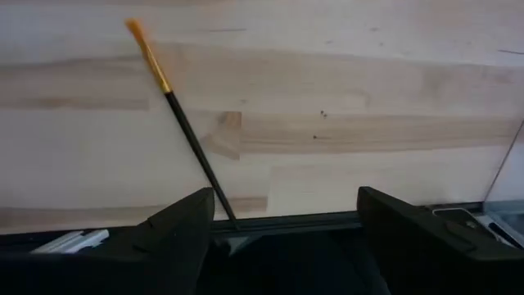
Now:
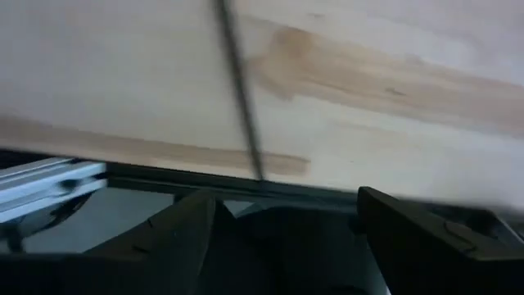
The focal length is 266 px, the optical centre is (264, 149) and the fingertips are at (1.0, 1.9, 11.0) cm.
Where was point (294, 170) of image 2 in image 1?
[256, 207]
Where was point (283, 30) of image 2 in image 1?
[221, 115]
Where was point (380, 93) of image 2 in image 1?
[308, 140]
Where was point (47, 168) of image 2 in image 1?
[70, 240]
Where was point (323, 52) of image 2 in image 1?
[255, 122]
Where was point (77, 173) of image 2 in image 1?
[91, 240]
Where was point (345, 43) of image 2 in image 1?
[270, 114]
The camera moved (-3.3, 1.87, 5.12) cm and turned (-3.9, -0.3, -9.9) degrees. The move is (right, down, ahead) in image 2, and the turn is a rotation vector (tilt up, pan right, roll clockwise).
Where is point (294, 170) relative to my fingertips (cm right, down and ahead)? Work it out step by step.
In image 1: (256, 207)
Lens distortion: small
With the camera's turn undone = (256, 207) rotated by (3.9, 0.3, 9.9) degrees = (249, 186)
Disparity in x = 249 - 294 = -45 px
Pixels from centre = 249 - 264 = -15 px
Depth = (focal length * move right - pixels from centre * move ahead) / disparity = (266 * (-3.3) - (-15) * 5.12) / (-45) = (-877.8 - (-76.8)) / (-45) = -801 / (-45) = 17.8 cm
Right of the camera = (x - centre x) * depth / focal length = (294 - 264) * 17.8 / 266 = 2.0 cm
Down from the camera = (y - centre y) * depth / focal length = (170 - 149) * 17.8 / 266 = 1.4 cm
From the fingertips = (right, down, depth) - fingertips = (2.0, 1.4, 17.8) - (1.0, 1.9, 11.0) = (1.0, -0.5, 6.8) cm
Would closing now pinch that exact spot? no
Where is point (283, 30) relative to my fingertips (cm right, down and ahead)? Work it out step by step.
In image 1: (221, 115)
Lens distortion: small
With the camera's turn undone = (221, 115) rotated by (3.9, 0.3, 9.9) degrees = (230, 90)
Disparity in y = 90 - 30 = 60 px
Pixels from centre = 90 - 149 = -59 px
Depth = (focal length * move down - pixels from centre * move ahead) / disparity = (266 * 1.87 - (-59) * 5.12) / 60 = (497.42 - (-302.08)) / 60 = 799.5 / 60 = 13.3 cm
Right of the camera = (x - centre x) * depth / focal length = (283 - 264) * 13.3 / 266 = 1.0 cm
Down from the camera = (y - centre y) * depth / focal length = (30 - 149) * 13.3 / 266 = -6.0 cm
From the fingertips = (right, down, depth) - fingertips = (1.0, -6.0, 13.3) - (1.0, 1.9, 11.0) = (0.0, -7.9, 2.3) cm
Would closing now pinch that exact spot? no
